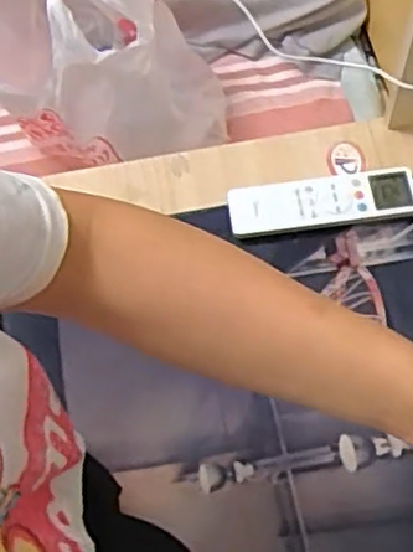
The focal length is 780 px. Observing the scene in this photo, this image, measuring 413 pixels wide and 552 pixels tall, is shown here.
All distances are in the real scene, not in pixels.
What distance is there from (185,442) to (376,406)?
29.5 cm

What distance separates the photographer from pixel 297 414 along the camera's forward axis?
2.159ft

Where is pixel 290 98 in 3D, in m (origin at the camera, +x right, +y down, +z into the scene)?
(0.121, -0.255, 1.107)

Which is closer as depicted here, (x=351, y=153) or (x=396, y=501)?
(x=396, y=501)

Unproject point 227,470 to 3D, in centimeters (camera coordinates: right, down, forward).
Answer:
(1.7, 15.6, 64.6)

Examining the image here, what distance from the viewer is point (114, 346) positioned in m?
0.682

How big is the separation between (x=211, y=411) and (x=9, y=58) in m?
0.632

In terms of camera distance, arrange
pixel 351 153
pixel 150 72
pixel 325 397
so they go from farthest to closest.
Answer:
1. pixel 150 72
2. pixel 351 153
3. pixel 325 397

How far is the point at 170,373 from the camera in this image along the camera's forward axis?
680 millimetres

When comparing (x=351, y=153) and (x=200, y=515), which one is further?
(x=351, y=153)

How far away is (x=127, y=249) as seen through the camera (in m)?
0.403

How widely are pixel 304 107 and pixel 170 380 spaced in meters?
0.558

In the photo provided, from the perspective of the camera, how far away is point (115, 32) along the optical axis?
43.26 inches

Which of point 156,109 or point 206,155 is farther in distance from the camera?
point 156,109

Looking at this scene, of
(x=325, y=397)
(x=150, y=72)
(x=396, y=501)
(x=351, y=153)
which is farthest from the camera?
(x=150, y=72)

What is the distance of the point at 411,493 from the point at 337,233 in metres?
0.232

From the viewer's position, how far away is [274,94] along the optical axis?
1.110 meters

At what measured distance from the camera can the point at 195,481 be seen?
0.643 metres

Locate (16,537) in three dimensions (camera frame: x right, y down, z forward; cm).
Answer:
(-9.2, 12.7, 39.7)

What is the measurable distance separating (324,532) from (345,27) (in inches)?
30.86

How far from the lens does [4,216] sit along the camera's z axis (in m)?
0.364

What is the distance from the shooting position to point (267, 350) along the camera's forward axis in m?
0.400

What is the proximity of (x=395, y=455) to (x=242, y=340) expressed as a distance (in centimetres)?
29.5
